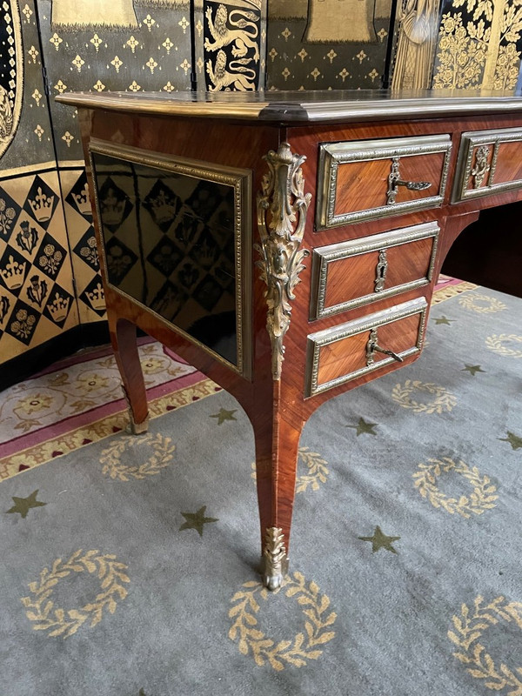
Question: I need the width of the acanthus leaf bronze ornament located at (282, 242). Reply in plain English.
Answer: Looks like 80 mm.

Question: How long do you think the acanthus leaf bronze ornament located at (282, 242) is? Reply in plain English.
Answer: My estimate is 352 mm.

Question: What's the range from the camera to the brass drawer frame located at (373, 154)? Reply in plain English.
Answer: About 1154 mm.

